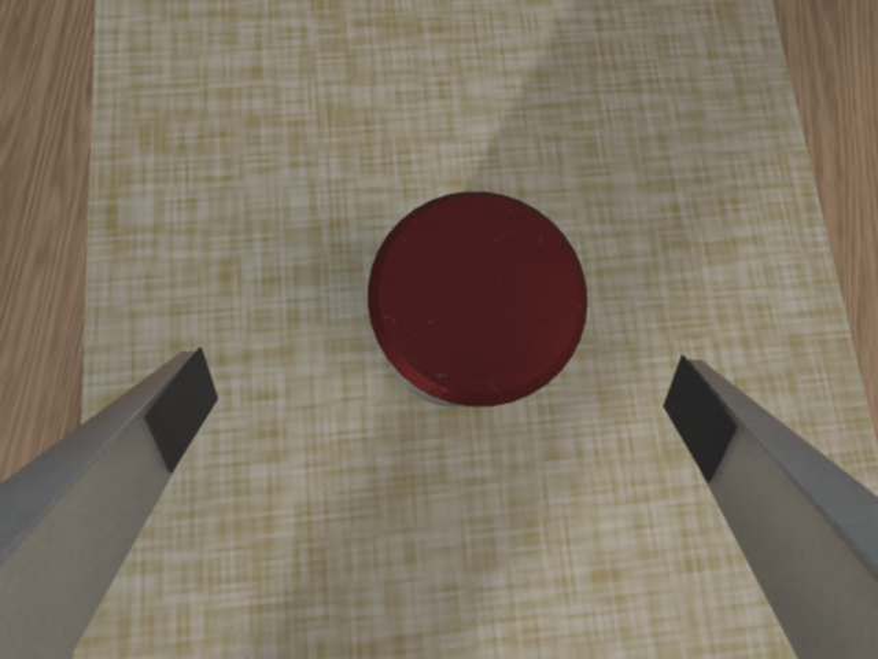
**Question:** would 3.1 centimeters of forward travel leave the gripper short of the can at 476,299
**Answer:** Yes

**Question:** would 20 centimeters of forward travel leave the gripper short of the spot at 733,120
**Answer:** Yes

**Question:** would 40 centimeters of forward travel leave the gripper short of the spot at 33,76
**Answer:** No

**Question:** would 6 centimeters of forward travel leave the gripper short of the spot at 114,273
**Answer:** Yes

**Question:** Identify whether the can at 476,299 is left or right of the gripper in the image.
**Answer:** right

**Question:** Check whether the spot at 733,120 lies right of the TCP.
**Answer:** Yes

